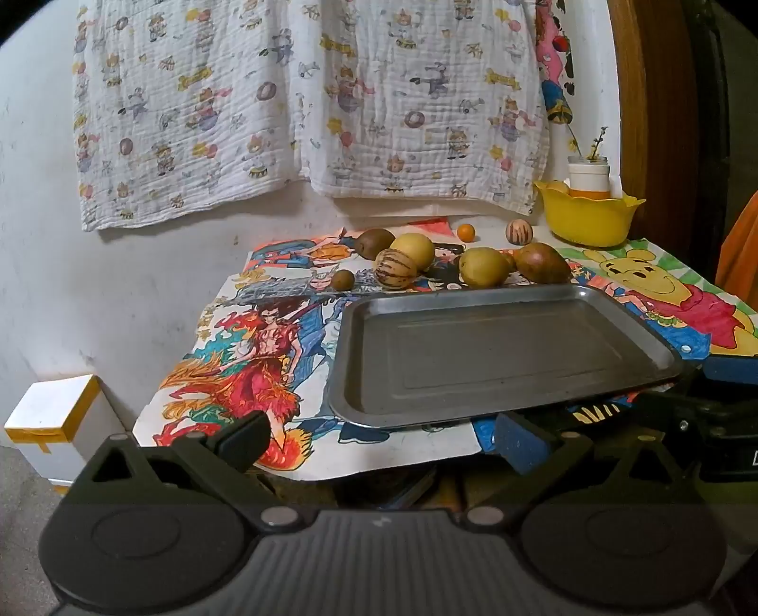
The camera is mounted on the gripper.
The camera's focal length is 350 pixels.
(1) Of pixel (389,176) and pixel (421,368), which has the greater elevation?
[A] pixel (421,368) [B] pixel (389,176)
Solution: B
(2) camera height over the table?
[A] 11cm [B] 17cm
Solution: B
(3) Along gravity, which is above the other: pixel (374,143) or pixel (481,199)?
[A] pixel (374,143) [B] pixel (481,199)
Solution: A
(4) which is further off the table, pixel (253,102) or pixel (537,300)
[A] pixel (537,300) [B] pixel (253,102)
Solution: B
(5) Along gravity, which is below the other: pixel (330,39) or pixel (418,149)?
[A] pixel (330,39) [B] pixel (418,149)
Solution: B
